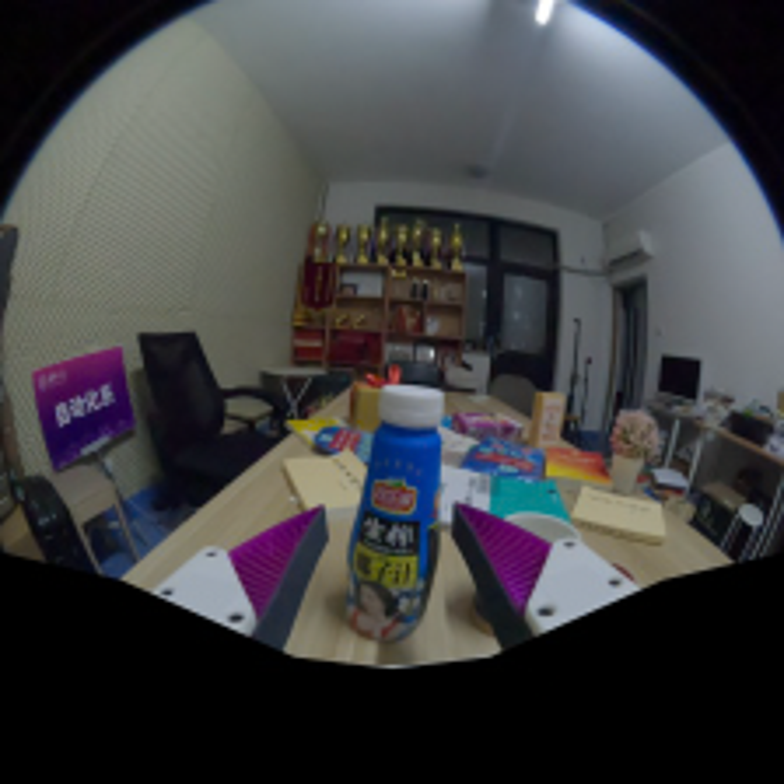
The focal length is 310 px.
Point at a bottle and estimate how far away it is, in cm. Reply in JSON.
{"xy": [397, 519], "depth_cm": 17.7}
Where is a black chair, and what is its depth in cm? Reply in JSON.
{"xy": [194, 397], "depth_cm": 126.4}
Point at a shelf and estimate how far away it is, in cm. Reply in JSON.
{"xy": [390, 302], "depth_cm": 311.9}
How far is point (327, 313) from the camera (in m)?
3.08
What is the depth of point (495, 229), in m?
3.19
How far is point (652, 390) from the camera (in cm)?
230.3
